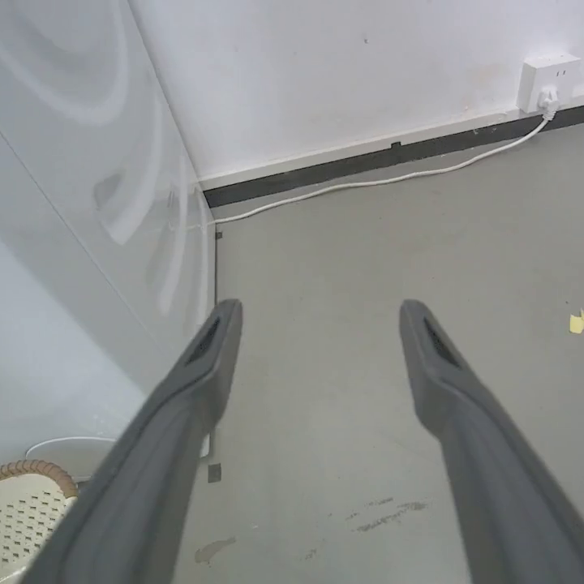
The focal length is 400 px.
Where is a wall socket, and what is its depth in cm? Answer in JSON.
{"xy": [551, 71], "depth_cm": 71.6}
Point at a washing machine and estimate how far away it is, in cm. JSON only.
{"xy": [3, 236], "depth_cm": 21.3}
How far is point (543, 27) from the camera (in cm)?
69.1
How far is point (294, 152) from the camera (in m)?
0.775
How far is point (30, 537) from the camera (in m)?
0.409
